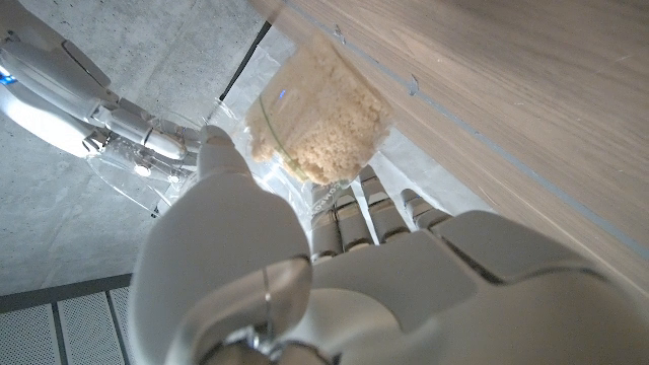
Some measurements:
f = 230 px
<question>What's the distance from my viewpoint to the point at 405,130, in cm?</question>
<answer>55.9</answer>
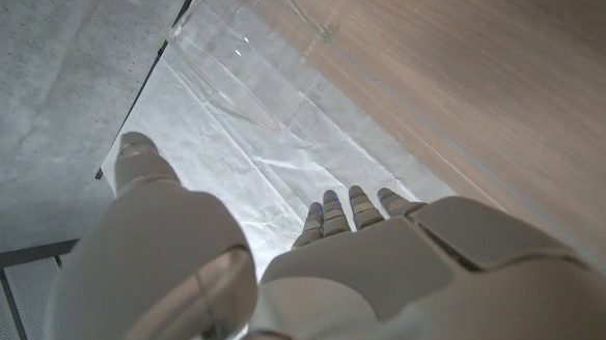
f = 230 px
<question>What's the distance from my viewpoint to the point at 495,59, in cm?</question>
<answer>15.0</answer>
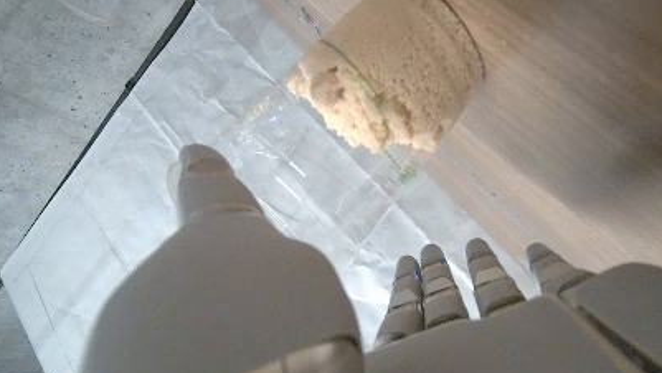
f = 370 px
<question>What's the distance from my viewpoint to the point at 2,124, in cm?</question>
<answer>96.9</answer>
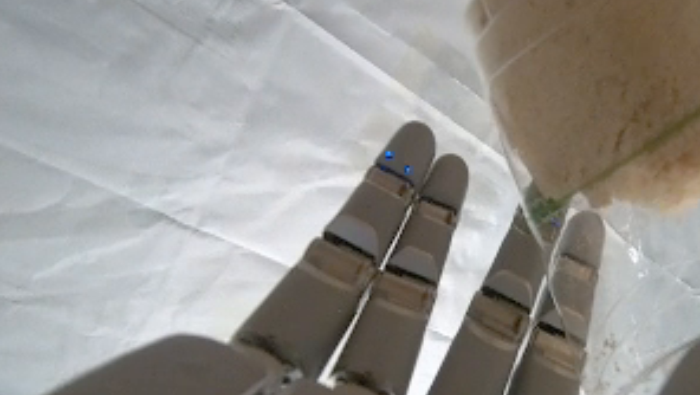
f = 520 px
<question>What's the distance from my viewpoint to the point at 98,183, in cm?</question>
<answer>59.9</answer>
